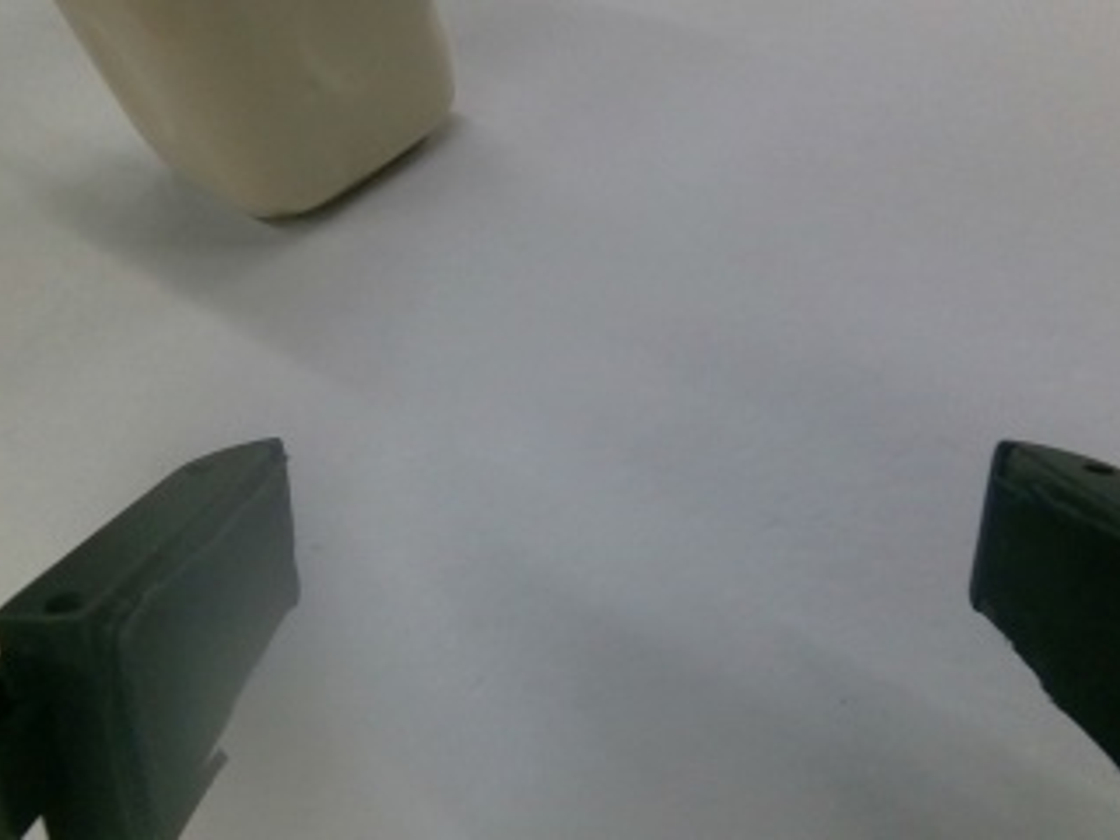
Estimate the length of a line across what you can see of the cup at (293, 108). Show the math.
Real size: about 9.1 cm
Opposite edges: (120, 108), (449, 108)
Size in the image = 449 - 120 = 329 px
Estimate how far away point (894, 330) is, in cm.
16.8
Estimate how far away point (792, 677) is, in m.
0.12
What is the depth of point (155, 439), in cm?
17.4
